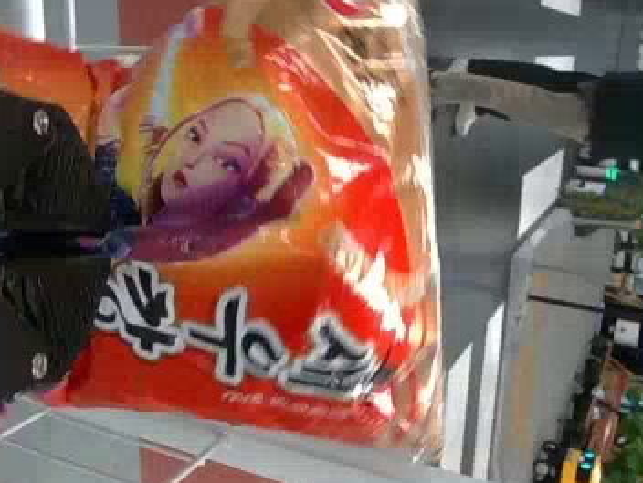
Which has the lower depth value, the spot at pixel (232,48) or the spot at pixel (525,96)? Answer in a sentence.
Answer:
The spot at pixel (232,48) is closer.
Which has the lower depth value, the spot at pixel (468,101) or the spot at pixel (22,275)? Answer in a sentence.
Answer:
The spot at pixel (22,275) is closer.
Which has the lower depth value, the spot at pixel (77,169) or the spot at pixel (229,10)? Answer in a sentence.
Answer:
The spot at pixel (77,169) is closer.
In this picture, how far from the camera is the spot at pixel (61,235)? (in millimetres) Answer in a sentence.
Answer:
I'd say 158 mm.
